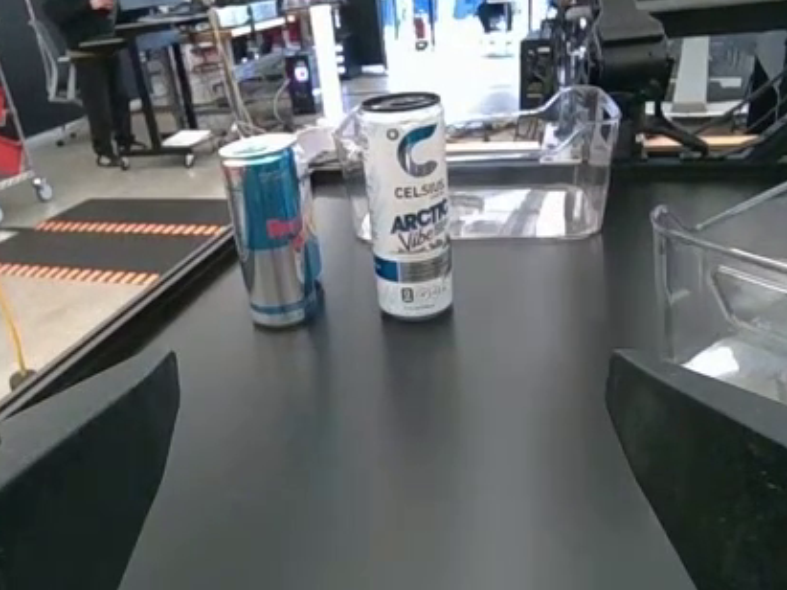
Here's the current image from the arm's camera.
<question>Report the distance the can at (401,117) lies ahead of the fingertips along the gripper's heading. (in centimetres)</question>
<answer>Approximately 31.9 cm.</answer>
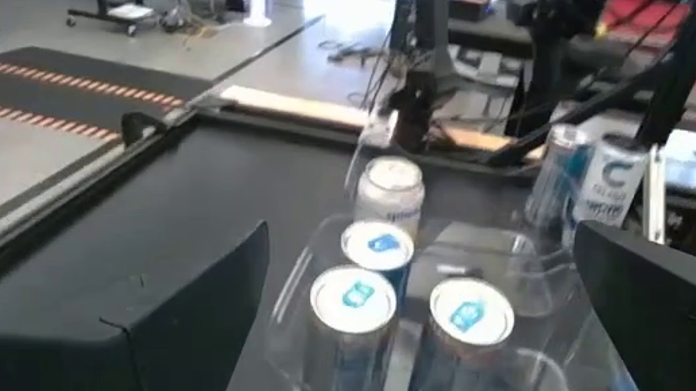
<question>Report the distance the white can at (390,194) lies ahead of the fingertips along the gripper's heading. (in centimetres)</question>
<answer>Approximately 28.0 cm.</answer>
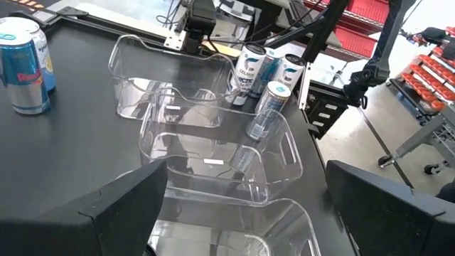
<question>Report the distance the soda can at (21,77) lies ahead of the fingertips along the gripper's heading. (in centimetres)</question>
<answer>Approximately 26.9 cm.</answer>
